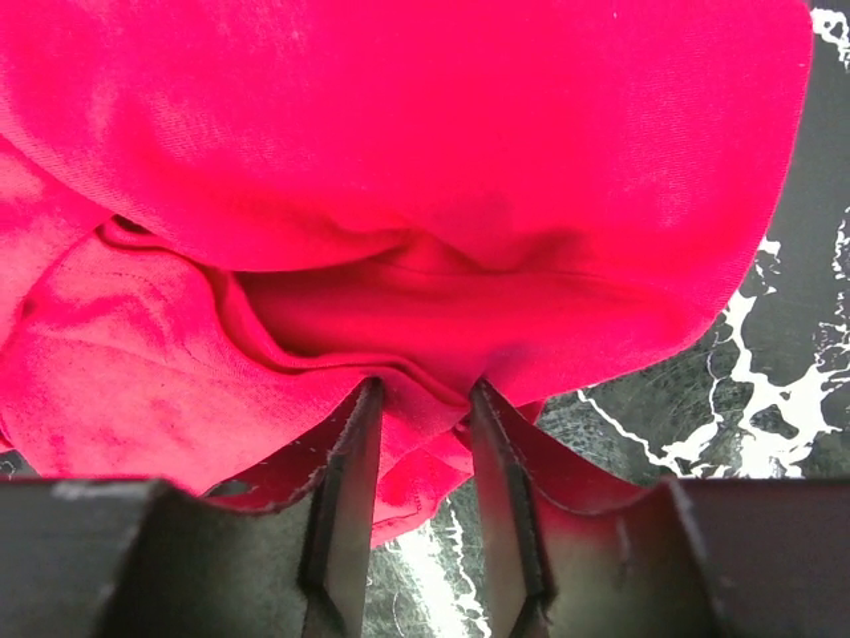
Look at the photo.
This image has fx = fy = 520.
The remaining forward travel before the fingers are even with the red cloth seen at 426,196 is 0.028 metres.
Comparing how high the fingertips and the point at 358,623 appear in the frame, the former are higher.
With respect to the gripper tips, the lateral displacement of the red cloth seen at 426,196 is 0.001 metres right.
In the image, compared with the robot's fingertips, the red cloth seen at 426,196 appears higher.
